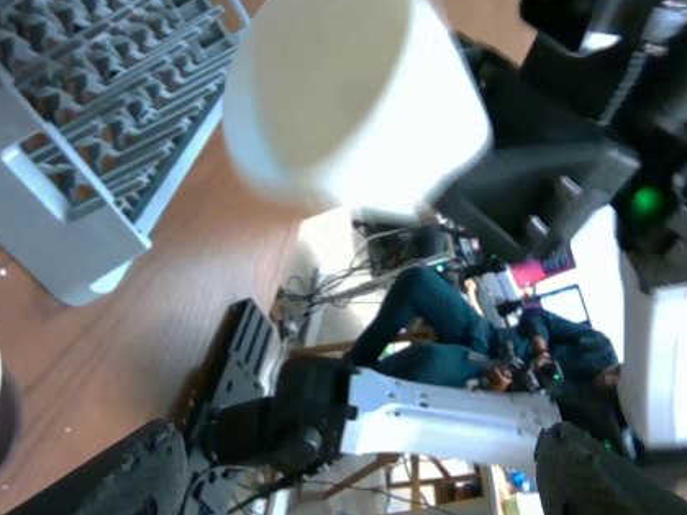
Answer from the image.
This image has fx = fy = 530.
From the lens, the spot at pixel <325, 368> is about 0.475 m away.
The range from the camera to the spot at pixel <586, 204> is 0.225 m.
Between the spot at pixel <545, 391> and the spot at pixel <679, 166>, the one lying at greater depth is the spot at pixel <545, 391>.
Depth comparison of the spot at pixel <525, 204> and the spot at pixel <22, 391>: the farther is the spot at pixel <22, 391>.
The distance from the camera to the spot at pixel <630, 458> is 0.435 m.
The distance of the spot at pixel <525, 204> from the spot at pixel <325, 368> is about 0.294 m.
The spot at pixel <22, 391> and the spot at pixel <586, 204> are 0.386 m apart.
